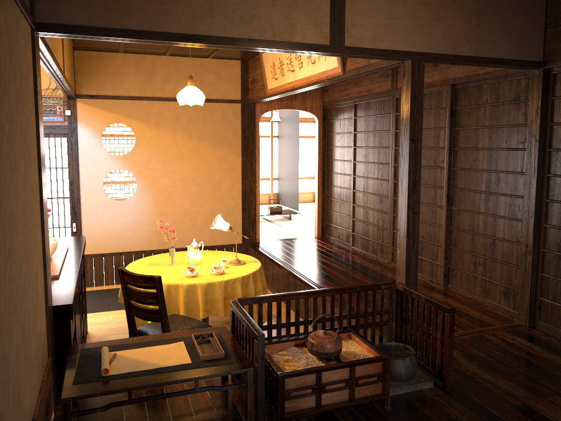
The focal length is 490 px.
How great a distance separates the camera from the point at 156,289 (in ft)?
11.2

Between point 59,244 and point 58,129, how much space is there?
2233mm

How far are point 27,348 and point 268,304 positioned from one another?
1.43 meters

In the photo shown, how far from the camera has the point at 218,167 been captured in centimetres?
682

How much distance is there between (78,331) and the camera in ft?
11.3

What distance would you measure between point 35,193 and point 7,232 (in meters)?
0.77

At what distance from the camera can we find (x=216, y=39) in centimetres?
278

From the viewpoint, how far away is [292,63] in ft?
16.7

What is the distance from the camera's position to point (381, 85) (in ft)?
18.8

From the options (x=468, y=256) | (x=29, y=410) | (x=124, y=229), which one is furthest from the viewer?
(x=124, y=229)

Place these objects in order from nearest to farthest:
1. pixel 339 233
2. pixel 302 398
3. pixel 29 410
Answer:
pixel 29 410, pixel 302 398, pixel 339 233

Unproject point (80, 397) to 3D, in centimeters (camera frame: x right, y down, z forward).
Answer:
(-88, 88, 213)

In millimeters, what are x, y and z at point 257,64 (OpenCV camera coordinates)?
(-308, -1741, 6434)

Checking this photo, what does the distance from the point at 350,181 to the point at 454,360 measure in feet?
12.0

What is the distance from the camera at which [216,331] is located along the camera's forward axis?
2.87m

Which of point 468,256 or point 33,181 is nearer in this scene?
point 33,181

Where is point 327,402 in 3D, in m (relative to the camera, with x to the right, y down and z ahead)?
(0.25, 1.08, 2.54)

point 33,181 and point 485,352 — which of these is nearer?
point 33,181

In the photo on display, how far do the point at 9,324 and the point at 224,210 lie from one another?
17.4ft

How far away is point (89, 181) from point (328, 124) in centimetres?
345

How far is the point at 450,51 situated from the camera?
131 inches

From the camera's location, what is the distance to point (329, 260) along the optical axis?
6.02 metres

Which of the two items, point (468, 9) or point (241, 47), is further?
point (468, 9)
